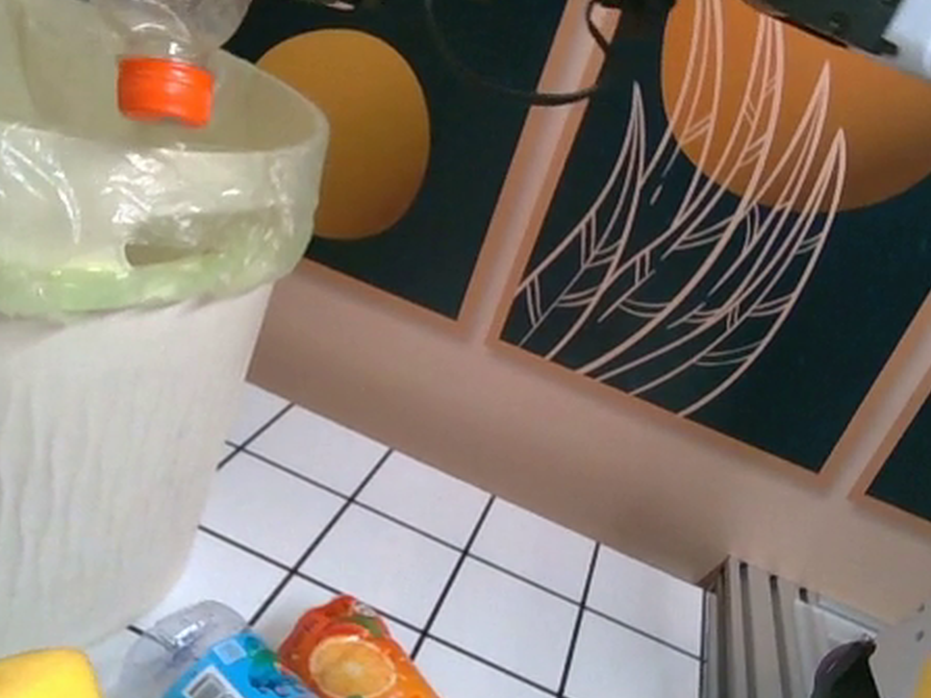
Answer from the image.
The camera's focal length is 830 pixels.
(1) In terms of the image's left and right, which way does the bin at 55,267 go to reach the label?
Solution: Right.
(2) If the robot picked up the label, which way would it have to carry it in the image to reach the bin at 55,267, down or up?
Solution: Up.
